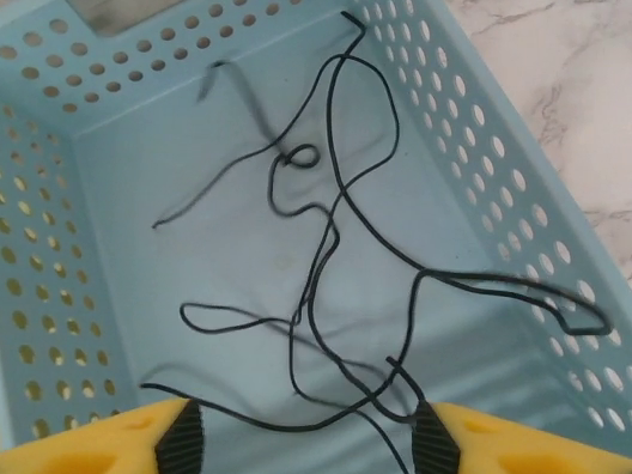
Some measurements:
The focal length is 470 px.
From the wrist camera view, how far is the blue basket at 86,134 from the fingertips?
(A) 0.45 metres (B) 0.14 metres (C) 0.79 metres (D) 0.25 metres
D
